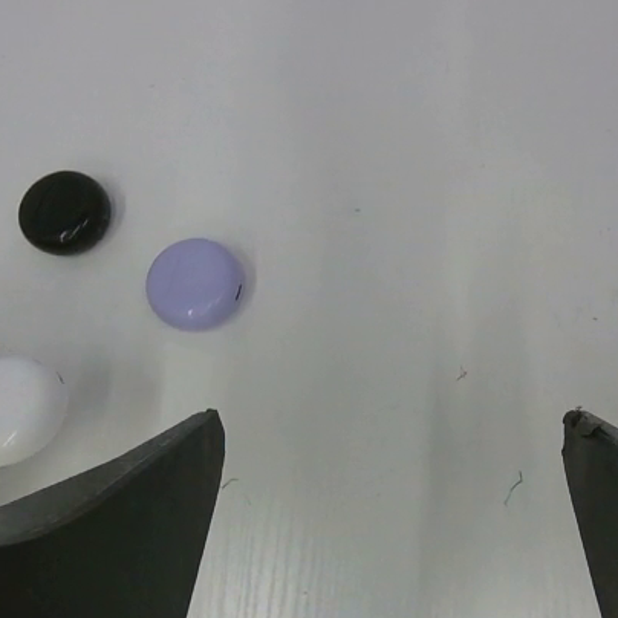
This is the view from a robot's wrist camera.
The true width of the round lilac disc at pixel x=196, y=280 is 5 cm.
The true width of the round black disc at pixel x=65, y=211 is 5 cm.
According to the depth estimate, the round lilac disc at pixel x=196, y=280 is 30 cm from the camera.
